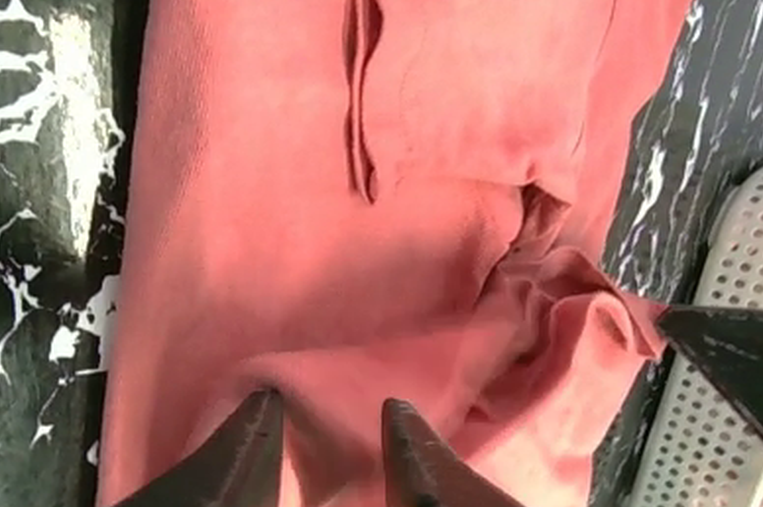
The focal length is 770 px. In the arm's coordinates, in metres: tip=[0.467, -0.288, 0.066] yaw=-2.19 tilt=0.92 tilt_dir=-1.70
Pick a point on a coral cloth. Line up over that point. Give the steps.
Coral cloth: at (410, 34)
Where the gripper would land: (182, 333)
Error right in the picture: about 0.069 m
Error up in the picture: about 0.060 m
Picture right, in the arm's axes = (cos(yaw), sin(yaw)) = (cos(-2.19), sin(-2.19)) = (-0.580, -0.814)
Picture up, in the arm's axes = (-sin(yaw), cos(yaw)) = (0.814, -0.580)
Move = error right * picture right + error up * picture up = 0.069 * (-0.580, -0.814) + 0.060 * (0.814, -0.580) = (0.009, -0.091) m
Goal = tip + move = (0.467, -0.288) + (0.009, -0.091) = (0.476, -0.379) m
Distance to move = sqrt(0.009^2 + (-0.091)^2) = 0.091 m
Lined up before the move (within 0.02 m)? 0.091 >= 0.02, so no
